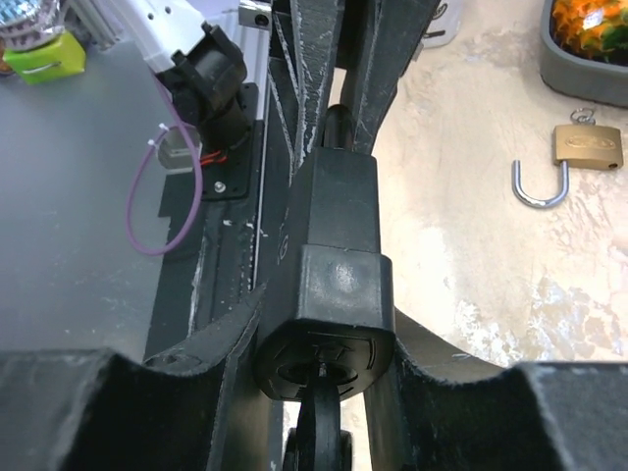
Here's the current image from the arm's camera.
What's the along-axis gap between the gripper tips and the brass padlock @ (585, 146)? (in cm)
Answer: 27.2 centimeters
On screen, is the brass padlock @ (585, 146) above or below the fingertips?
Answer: above
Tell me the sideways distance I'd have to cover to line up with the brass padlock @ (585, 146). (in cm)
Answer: 29.5 centimeters to the right
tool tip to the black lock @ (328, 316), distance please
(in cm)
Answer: 6.7 centimeters
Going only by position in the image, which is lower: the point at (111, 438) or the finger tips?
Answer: the point at (111, 438)
